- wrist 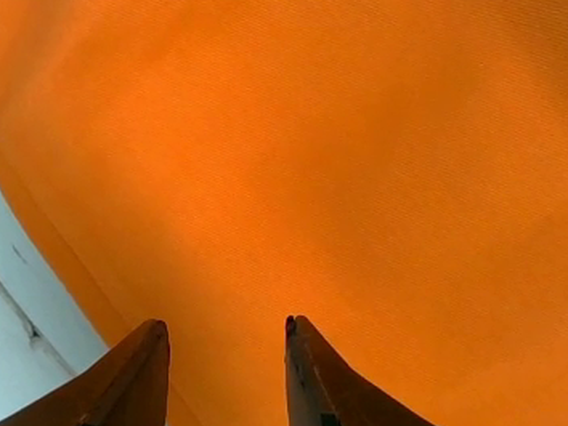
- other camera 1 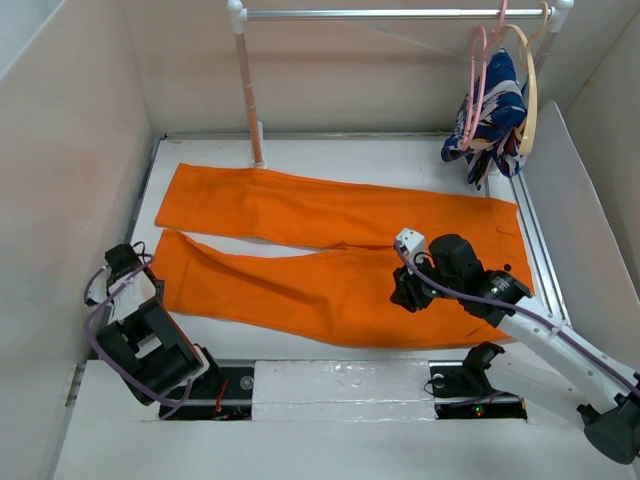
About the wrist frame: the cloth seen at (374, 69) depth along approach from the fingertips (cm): 13.1
